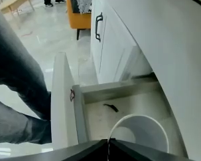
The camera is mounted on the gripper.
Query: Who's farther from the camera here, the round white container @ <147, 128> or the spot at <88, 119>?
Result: The spot at <88, 119>
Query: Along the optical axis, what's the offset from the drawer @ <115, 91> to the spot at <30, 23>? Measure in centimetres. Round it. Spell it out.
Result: One hundred twenty-two centimetres
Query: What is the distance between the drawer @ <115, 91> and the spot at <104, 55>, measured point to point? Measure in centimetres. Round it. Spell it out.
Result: Twenty-five centimetres
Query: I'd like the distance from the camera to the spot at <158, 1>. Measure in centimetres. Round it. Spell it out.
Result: Nine centimetres
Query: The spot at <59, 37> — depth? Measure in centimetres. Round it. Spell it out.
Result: One hundred twenty-two centimetres
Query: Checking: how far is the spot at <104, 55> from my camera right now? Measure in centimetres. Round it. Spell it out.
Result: Forty-three centimetres
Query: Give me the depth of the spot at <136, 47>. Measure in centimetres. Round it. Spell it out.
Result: Seventeen centimetres
